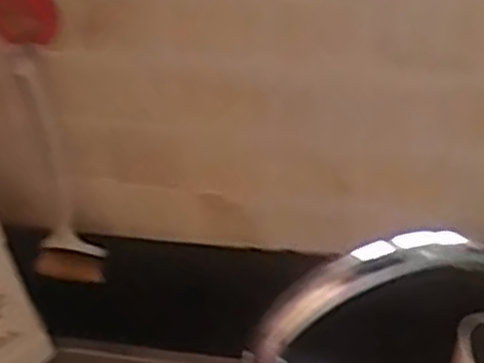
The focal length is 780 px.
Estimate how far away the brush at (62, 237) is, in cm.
66.6
